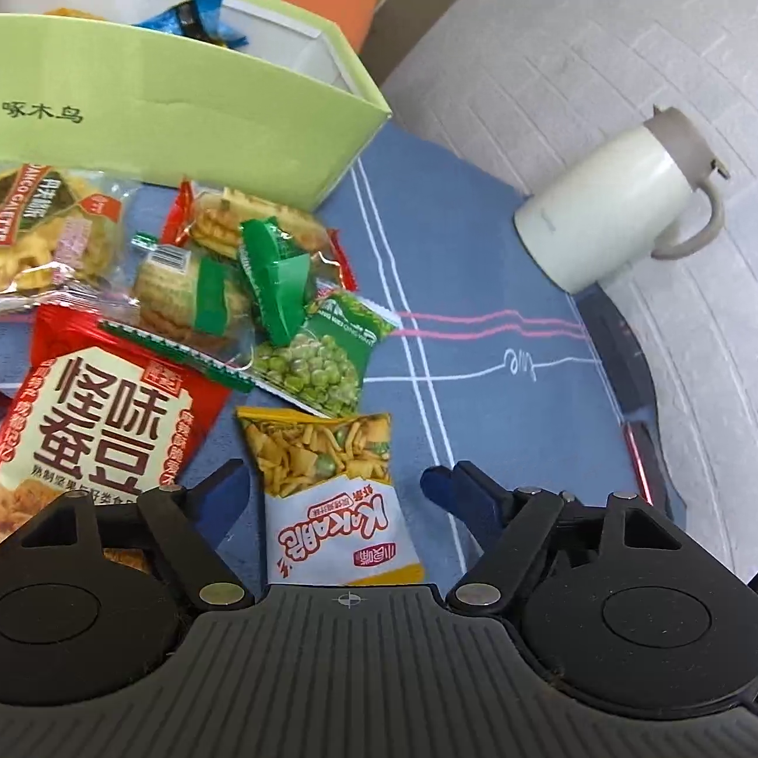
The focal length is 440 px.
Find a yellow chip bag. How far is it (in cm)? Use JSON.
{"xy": [334, 519], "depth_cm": 15.5}
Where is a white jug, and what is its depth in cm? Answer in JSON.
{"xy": [606, 211], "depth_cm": 39.0}
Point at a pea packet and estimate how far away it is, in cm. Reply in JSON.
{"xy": [318, 372], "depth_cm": 19.2}
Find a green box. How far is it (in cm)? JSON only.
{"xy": [127, 111], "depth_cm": 16.3}
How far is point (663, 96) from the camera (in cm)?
40.3
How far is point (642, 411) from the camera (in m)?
0.44
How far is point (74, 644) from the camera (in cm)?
4.3
